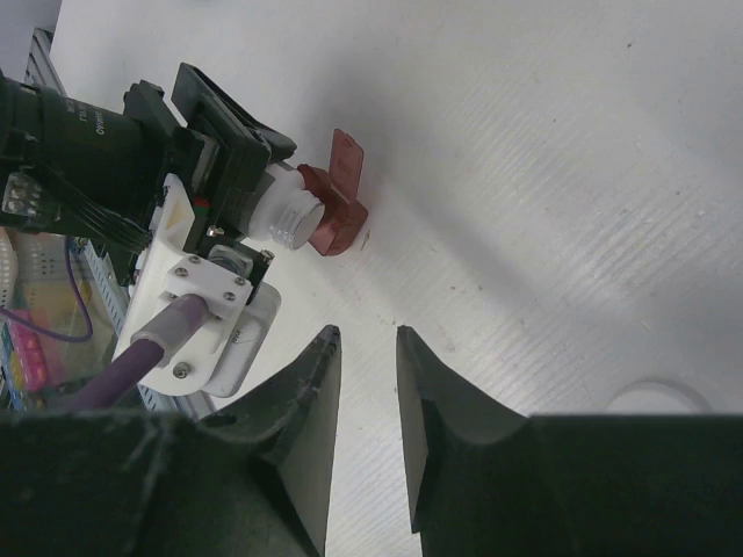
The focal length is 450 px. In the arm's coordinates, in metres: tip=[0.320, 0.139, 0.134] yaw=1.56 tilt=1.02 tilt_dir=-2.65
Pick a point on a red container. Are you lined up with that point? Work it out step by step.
Red container: pixel (331, 221)
Spot straight below the gripper: (505, 308)
Gap right in the image ≈ -0.108 m
Gap up in the image ≈ 0.051 m
Image right, in the arm's axes = (cos(yaw), sin(yaw)) = (cos(1.56), sin(1.56)) = (0.011, 1.000)
Image up, in the arm's axes = (-sin(yaw), cos(yaw)) = (-1.000, 0.011)
Move = gap right × image right + gap up × image up = -0.108 × (0.011, 1.000) + 0.051 × (-1.000, 0.011) = (-0.052, -0.107) m
New position = tip + move = (0.320, 0.139) + (-0.052, -0.107) = (0.268, 0.032) m
Distance to move = √((-0.052)² + (-0.107)²) = 0.119 m
Lined up (within 0.02 m)? 0.119 ≥ 0.02, so no
